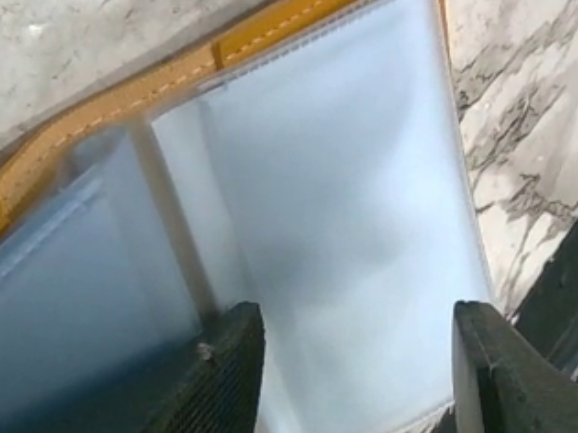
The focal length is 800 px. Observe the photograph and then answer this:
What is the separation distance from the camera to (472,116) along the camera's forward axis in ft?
0.64

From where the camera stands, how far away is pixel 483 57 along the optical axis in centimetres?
19.2

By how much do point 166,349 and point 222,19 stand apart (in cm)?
5.4

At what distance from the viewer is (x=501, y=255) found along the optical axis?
22.9 centimetres

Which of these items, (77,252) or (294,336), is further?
(294,336)

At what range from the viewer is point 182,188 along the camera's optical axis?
13.5cm

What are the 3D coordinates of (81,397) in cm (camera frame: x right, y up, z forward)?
(-2.9, -2.6, 11.8)

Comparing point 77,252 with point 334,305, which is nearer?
point 77,252

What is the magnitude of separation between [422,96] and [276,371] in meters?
0.06

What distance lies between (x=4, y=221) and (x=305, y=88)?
0.185ft

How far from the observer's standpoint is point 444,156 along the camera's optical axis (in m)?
0.16

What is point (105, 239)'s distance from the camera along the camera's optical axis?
0.12 m

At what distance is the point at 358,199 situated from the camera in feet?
0.51

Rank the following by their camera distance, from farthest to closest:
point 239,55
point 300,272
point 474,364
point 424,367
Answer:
point 424,367 > point 300,272 > point 239,55 > point 474,364

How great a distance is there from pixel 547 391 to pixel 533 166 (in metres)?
0.14

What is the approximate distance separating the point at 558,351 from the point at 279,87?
0.19m

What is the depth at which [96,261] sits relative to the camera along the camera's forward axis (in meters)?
0.12

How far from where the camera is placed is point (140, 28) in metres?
0.12

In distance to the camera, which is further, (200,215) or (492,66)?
(492,66)

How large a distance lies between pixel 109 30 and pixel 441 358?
105 millimetres

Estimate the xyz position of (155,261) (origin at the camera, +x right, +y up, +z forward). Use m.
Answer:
(-0.020, -0.007, 0.127)

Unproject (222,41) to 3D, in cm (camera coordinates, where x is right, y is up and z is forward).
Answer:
(-1.0, 2.9, 13.3)

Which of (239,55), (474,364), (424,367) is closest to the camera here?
(474,364)
